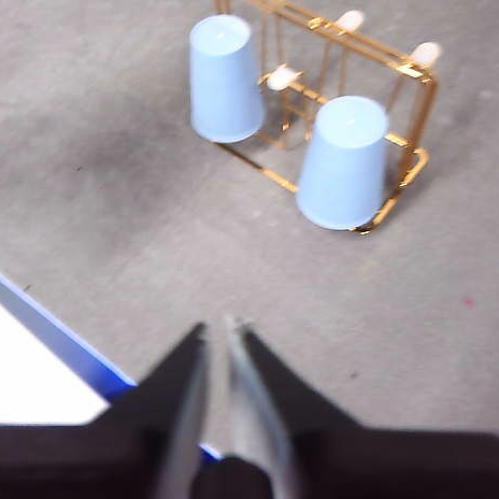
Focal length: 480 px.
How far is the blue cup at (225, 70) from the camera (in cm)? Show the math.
Actual size ≈ 12.4 cm
Edge pixels: (223, 14), (229, 142)
Apparent size = √((229 − 223)² + (142 − 14)²) = 128 px
Depth = focal length × actual size ÷ apparent size = 480 × 12.4 ÷ 128 = 46.5 cm
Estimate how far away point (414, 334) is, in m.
0.454
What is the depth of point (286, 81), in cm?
44.2
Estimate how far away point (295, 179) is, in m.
0.544
